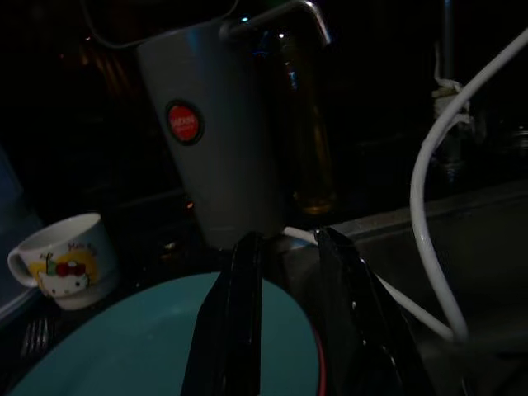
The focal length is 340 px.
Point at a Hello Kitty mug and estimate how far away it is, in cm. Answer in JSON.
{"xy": [68, 260], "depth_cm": 34.5}
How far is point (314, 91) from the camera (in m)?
0.396
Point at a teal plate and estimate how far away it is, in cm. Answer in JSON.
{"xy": [130, 351], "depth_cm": 28.0}
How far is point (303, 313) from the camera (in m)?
0.239
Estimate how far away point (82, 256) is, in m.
0.351
